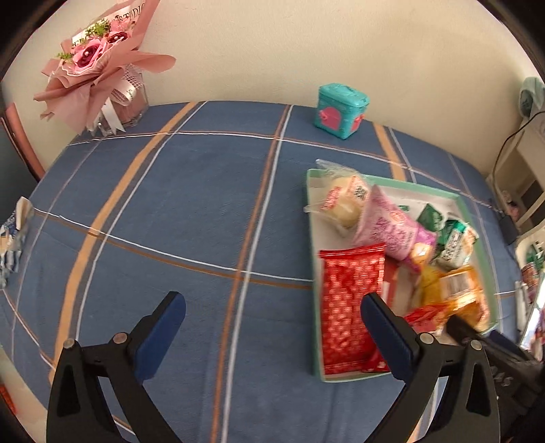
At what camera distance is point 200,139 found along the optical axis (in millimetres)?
316

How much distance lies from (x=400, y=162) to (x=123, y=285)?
0.46 metres

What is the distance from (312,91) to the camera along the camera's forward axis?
39.4 cm

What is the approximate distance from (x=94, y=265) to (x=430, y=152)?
66.1cm

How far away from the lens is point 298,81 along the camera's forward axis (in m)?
0.38

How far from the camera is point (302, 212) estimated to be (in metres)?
0.25

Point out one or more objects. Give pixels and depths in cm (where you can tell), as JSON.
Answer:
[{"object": "pink bouquet", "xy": [98, 60]}, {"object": "teal toy box", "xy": [342, 108], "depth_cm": 28.7}, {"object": "red patterned pack", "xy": [350, 300], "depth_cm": 15.6}, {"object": "tray", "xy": [418, 186], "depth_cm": 25.1}]

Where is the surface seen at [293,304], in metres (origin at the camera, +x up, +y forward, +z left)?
(-0.067, 0.193, -0.021)

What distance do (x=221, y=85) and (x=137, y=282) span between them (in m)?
0.47

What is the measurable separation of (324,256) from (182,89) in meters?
0.54

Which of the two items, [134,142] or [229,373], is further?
[134,142]

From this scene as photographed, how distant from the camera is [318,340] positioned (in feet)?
0.51

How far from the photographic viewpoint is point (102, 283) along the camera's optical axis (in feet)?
0.61

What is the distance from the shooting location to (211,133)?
1.061 ft

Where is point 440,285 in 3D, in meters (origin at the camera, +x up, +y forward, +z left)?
(-0.047, 0.142, -0.155)

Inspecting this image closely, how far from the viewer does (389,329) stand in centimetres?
7.3

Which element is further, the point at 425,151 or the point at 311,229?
the point at 425,151

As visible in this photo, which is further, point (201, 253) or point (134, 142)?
point (134, 142)
